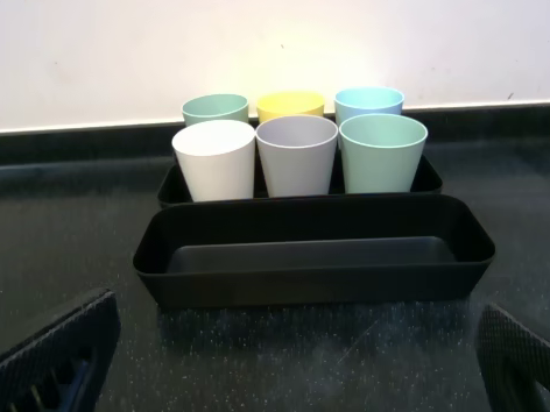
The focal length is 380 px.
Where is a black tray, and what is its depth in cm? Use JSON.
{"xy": [390, 247], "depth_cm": 33.5}
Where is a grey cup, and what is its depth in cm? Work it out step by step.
Position in the image: (291, 169)
Endpoints: (260, 155), (333, 155)
Apparent size = 333 - 260 = 73 px
Actual size ≈ 6.7 cm
Distance from the camera = focal length · actual size / apparent size = 380 · 6.7 / 73 = 34.9 cm
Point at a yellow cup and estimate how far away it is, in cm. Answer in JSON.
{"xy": [281, 104], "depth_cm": 42.2}
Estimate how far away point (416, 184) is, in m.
0.365
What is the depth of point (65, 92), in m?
0.489
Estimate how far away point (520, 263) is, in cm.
30.8
